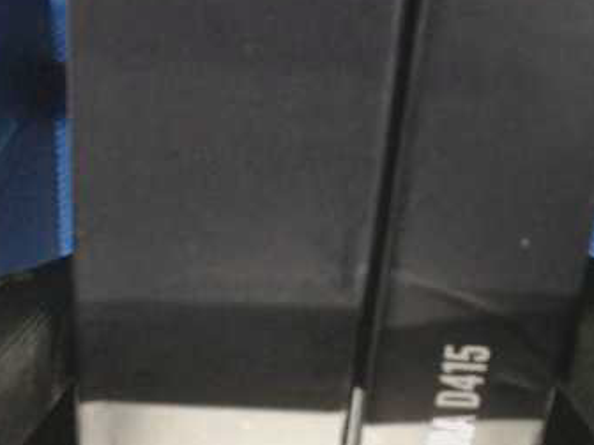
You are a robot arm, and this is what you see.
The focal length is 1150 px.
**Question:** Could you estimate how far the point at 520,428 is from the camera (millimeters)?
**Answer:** 125 mm

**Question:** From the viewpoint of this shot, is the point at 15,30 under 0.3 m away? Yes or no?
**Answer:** yes

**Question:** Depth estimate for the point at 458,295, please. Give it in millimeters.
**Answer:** 119 mm

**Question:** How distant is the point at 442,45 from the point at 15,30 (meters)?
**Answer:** 0.10 m

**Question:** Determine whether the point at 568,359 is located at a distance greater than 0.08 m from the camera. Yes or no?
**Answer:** yes

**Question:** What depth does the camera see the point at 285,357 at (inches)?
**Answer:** 5 in

